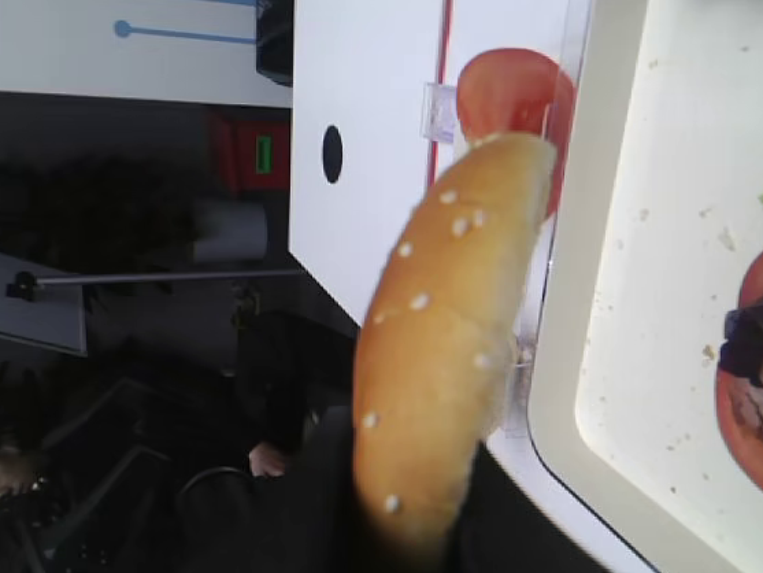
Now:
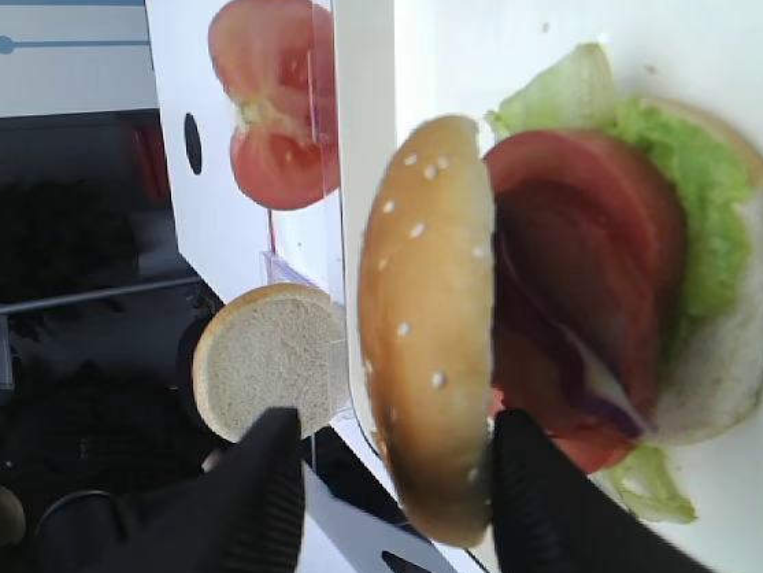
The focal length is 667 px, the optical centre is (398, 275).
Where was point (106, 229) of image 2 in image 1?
[167, 211]
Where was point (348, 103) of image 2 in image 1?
[577, 154]
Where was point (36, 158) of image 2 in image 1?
[111, 135]
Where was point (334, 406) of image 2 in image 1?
[493, 422]
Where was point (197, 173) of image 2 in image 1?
[332, 181]
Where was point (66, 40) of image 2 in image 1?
[179, 32]
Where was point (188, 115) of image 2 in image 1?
[331, 128]
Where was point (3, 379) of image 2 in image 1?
[78, 345]
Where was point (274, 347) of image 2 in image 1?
hidden
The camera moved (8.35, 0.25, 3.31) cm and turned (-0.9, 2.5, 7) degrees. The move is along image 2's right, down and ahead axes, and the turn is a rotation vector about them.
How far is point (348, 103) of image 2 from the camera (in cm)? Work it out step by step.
Match in image 1: (577, 154)
Lens distortion: small
With the camera's turn undone = (577, 154) rotated by (0.9, -2.5, -7) degrees = (530, 125)
Parallax in x = 530 - 348 = 182 px
Pixels from centre = 530 - 398 = 132 px
Depth = (focal length × move right - pixels from centre × move ahead) / parallax = (667 × 8.35 - 132 × 3.31) / 182 = (5569.45 - 436.92) / 182 = 5132.53 / 182 = 28.2 cm
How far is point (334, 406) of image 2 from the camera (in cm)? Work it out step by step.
Match in image 1: (493, 422)
Lens distortion: small
With the camera's turn undone = (493, 422) rotated by (0.9, -2.5, -7) degrees = (480, 399)
Parallax in x = 480 - 334 = 146 px
Pixels from centre = 480 - 398 = 82 px
Depth = (focal length × move right - pixels from centre × move ahead) / parallax = (667 × 8.35 - 82 × 3.31) / 146 = (5569.45 - 271.42) / 146 = 5298.03 / 146 = 36.3 cm
